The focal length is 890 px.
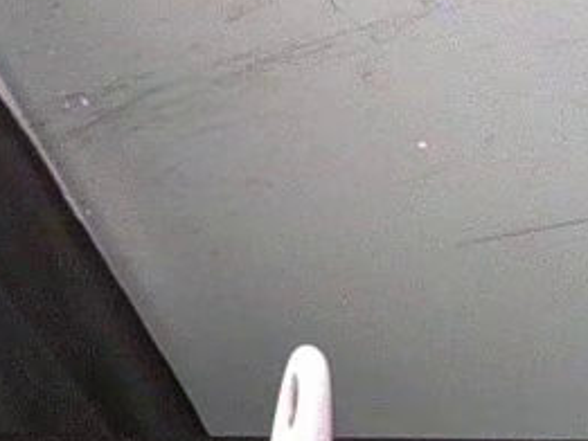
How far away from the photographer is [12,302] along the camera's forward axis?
0.950m

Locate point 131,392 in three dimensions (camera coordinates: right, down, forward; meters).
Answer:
(-0.182, 0.193, 0.985)

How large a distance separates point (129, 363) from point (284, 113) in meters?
0.370

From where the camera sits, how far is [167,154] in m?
0.859

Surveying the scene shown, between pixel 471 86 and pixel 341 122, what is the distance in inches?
4.52

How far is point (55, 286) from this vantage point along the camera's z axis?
3.105ft

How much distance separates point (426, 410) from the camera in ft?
2.845

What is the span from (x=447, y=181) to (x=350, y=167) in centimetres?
8.3

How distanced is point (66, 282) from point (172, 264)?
0.119 metres

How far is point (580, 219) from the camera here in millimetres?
694

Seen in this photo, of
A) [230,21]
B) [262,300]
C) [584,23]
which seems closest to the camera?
[584,23]

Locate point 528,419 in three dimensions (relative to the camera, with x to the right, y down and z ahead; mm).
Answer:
(197, 171, 816)

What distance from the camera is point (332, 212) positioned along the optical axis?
798 millimetres

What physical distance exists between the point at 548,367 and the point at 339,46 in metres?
0.316

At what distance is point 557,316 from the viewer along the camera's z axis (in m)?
0.746

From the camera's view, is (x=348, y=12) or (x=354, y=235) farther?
(x=354, y=235)

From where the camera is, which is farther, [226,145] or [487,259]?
[226,145]

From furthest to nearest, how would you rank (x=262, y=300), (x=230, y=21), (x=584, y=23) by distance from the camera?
(x=262, y=300) > (x=230, y=21) > (x=584, y=23)

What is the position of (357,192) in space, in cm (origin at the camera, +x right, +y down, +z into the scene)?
(5.1, -2.5, 77.4)

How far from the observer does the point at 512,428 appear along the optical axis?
0.830m

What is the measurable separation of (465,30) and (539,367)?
29.6cm

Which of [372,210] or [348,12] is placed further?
[372,210]

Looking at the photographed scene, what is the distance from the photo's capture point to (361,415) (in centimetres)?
91.4
